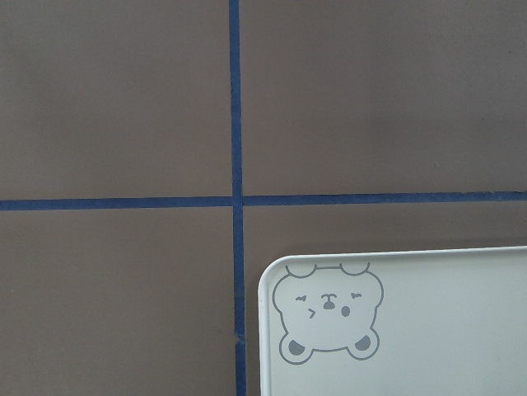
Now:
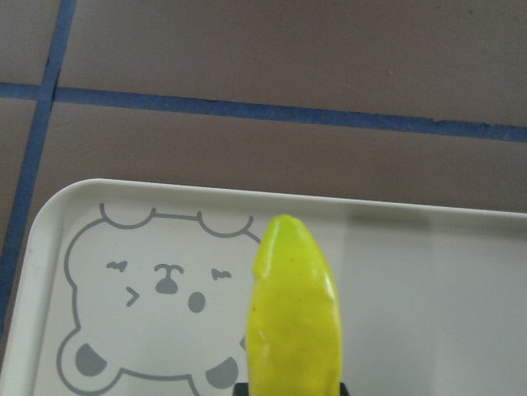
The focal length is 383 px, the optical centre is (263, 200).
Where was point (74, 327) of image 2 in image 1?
[285, 332]
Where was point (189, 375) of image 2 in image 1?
[347, 347]
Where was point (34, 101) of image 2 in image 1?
[231, 207]
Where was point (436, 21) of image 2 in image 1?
[463, 128]
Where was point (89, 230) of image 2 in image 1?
[282, 281]
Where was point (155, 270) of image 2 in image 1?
[321, 297]
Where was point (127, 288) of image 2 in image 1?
[308, 309]
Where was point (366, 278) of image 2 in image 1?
[430, 287]
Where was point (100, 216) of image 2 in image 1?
[286, 273]
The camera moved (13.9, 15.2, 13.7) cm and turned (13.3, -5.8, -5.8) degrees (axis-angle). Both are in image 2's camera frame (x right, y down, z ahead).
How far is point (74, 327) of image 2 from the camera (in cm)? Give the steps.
Match in image 1: (285, 332)
Lens distortion: small
Corrected for the turn = (285, 332) rotated by (-13.3, 5.8, 5.8) degrees = (309, 448)
Disparity in x = 309 - 74 = 235 px
Pixels from centre = 309 - 263 = 46 px
Depth = (focal length * move right - pixels from centre * move ahead) / disparity = (383 * 13.9 - 46 * 13.7) / 235 = (5323.7 - 630.2) / 235 = 4693.5 / 235 = 20.0 cm
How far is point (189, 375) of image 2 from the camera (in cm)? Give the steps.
Match in image 1: (347, 347)
Lens distortion: small
Corrected for the turn = (347, 347) rotated by (-13.3, 5.8, 5.8) degrees = (380, 479)
Disparity in x = 380 - 189 = 191 px
Pixels from centre = 380 - 263 = 117 px
Depth = (focal length * move right - pixels from centre * move ahead) / disparity = (383 * 13.9 - 117 * 13.7) / 191 = (5323.7 - 1602.9) / 191 = 3720.8 / 191 = 19.5 cm
